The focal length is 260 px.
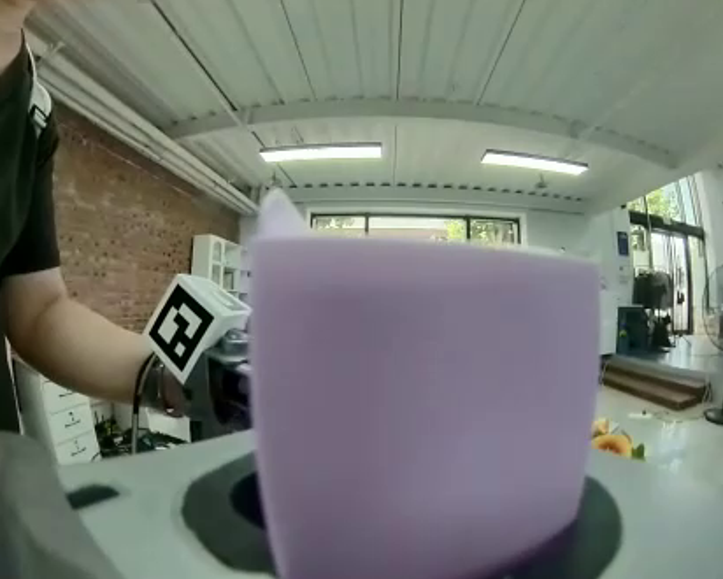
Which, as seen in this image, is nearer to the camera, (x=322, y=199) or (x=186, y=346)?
(x=186, y=346)

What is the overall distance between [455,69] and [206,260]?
329.4 centimetres

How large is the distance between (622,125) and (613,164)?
34.06 inches

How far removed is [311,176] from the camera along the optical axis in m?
3.714

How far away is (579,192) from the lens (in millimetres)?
3235

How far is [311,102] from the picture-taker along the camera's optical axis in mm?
2132

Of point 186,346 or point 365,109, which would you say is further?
point 365,109

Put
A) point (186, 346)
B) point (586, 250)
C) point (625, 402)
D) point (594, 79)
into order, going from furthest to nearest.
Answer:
point (586, 250)
point (625, 402)
point (594, 79)
point (186, 346)

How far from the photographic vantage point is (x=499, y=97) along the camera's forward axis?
5.961 ft

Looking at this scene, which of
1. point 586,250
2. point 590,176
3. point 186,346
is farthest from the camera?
point 586,250

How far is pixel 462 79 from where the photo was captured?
5.605 ft

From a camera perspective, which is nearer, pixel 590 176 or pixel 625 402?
pixel 625 402

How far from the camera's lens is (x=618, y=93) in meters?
1.319

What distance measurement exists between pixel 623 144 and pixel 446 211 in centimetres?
261.8

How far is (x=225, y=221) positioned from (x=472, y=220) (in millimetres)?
3827

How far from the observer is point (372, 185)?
3950mm

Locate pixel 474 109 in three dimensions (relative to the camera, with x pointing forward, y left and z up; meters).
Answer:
(1.973, -0.962, 1.628)

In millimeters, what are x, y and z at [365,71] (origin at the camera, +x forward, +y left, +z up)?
(1757, 17, 1713)

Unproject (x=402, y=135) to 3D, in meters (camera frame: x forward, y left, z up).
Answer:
(2.636, -0.410, 1.677)

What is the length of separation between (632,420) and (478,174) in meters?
3.442

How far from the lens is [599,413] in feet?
6.079

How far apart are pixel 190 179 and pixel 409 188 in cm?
300.3

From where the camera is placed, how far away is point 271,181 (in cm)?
385.9
